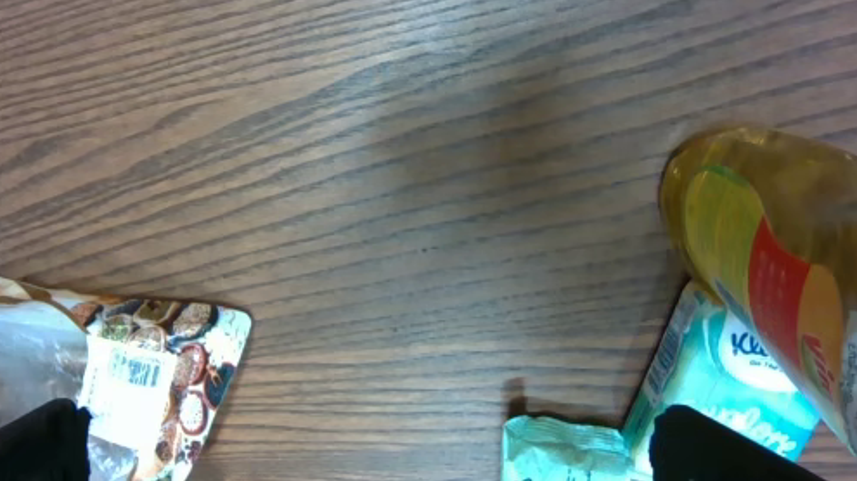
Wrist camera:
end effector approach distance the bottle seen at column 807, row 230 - 3.4 cm
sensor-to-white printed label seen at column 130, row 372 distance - 25.0 cm
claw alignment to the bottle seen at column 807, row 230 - 8.8 cm right, 2.2 cm up
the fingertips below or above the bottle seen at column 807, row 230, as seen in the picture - below
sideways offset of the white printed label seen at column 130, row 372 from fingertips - 11.4 cm left
